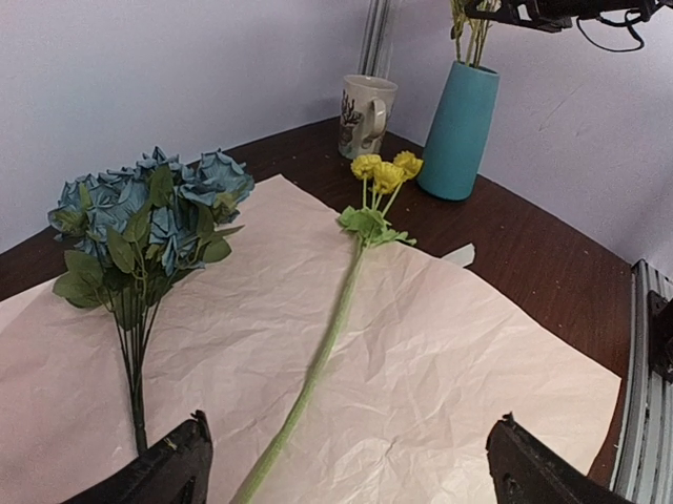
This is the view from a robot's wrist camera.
gripper lateral delta to the light green stem @ <321, 356>: 2.6 cm to the left
the light green stem @ <321, 356> forward distance from tips along the gripper's pointing direction: 17.8 cm
